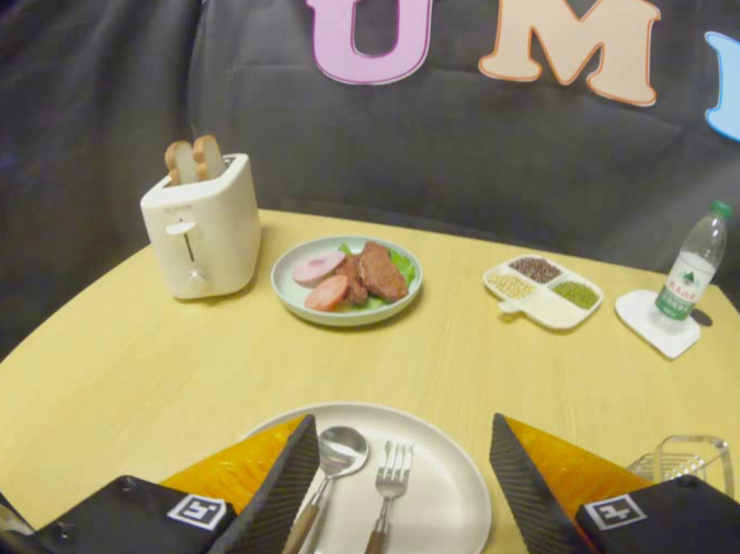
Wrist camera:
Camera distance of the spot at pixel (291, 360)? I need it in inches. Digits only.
15.3
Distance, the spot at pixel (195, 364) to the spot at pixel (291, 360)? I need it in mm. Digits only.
118
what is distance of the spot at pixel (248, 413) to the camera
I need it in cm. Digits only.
32.0
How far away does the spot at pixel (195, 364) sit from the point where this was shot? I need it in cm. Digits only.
37.7
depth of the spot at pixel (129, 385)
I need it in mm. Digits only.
337
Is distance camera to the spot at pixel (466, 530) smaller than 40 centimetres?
Yes.
